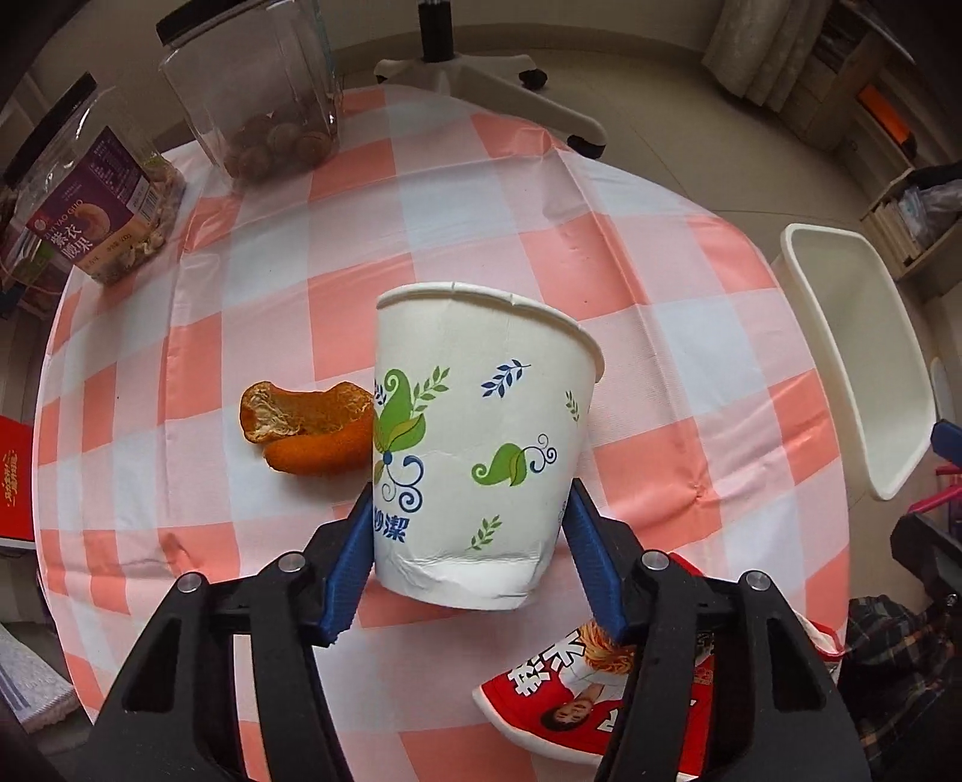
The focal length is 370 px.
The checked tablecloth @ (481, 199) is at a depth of 0.182 m.
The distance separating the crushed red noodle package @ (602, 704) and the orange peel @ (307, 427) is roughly 0.153 m.
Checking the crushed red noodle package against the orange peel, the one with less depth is the crushed red noodle package.
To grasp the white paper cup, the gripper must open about 0.058 m.
